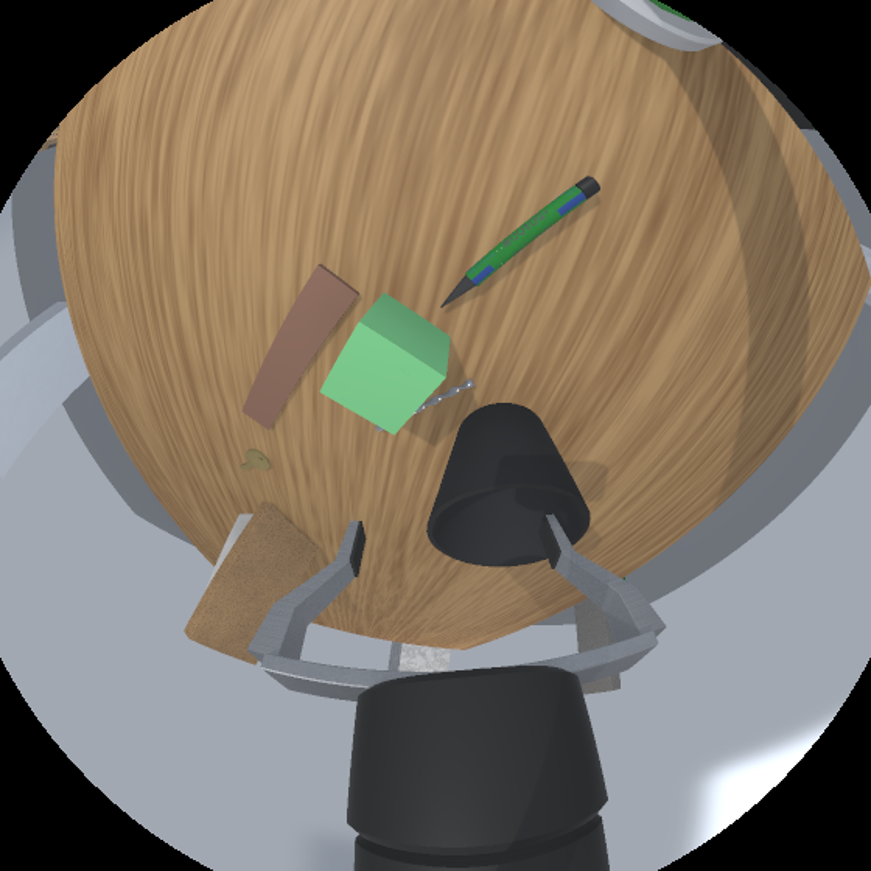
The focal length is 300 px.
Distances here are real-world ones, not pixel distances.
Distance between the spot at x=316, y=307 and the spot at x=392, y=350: 67 mm
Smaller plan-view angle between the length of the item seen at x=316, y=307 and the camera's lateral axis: 47°
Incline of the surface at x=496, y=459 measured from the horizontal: 80°
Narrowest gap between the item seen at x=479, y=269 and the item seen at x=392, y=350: 12 mm
